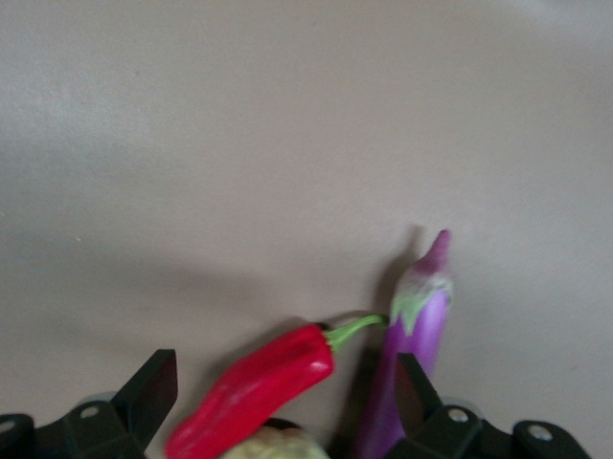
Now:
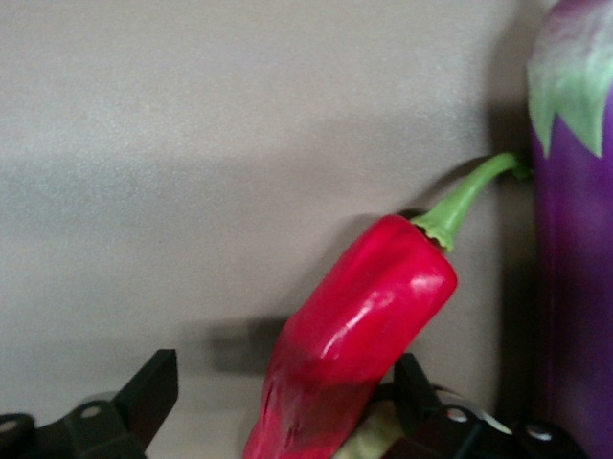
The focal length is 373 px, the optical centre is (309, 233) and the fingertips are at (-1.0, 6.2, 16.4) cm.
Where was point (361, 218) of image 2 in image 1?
[295, 318]
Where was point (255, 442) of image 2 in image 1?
[188, 424]
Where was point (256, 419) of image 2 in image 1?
[192, 411]
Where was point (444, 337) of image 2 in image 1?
[314, 397]
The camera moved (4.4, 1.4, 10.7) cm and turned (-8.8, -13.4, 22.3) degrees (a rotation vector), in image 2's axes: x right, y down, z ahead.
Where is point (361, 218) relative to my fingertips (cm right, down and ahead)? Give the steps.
Match in image 1: (295, 318)
Lens distortion: small
Without the rotation = (295, 318) rotated by (8.8, 13.4, -22.3) degrees = (403, 244)
Parallax in x = 403 - 361 = 42 px
Pixels from centre = 403 - 309 = 94 px
Depth = (focal length × move right - pixels from centre × move ahead) / parallax = (373 × 4.4 - 94 × 10.7) / 42 = (1641.2 - 1005.8) / 42 = 635.4 / 42 = 15.1 cm
Right of the camera = (x - centre x) × depth / focal length = (361 - 309) × 15.1 / 373 = 2.1 cm
Down from the camera = (y - centre y) × depth / focal length = (218 - 233) × 15.1 / 373 = -0.6 cm
Offset = (right, down, depth) - fingertips = (2.1, -0.6, 15.1) - (-1.0, 6.2, 16.4) = (3.1, -6.8, -1.3) cm
Would closing now pinch that exact spot? no
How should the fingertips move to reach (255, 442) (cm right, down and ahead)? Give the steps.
Match in image 1: (188, 424)
Lens distortion: small
Without the rotation = (188, 424) rotated by (8.8, 13.4, -22.3) degrees = (345, 366)
Parallax in x = 345 - 255 = 90 px
Pixels from centre = 345 - 309 = 36 px
Depth = (focal length × move right - pixels from centre × move ahead) / parallax = (373 × 4.4 - 36 × 10.7) / 90 = (1641.2 - 385.2) / 90 = 1256 / 90 = 14.0 cm
Right of the camera = (x - centre x) × depth / focal length = (255 - 309) × 14.0 / 373 = -2.0 cm
Down from the camera = (y - centre y) × depth / focal length = (442 - 233) × 14.0 / 373 = 7.8 cm
Offset = (right, down, depth) - fingertips = (-2.0, 7.8, 14.0) - (-1.0, 6.2, 16.4) = (-1.0, 1.6, -2.4) cm
Would closing now pinch that exact spot? maybe
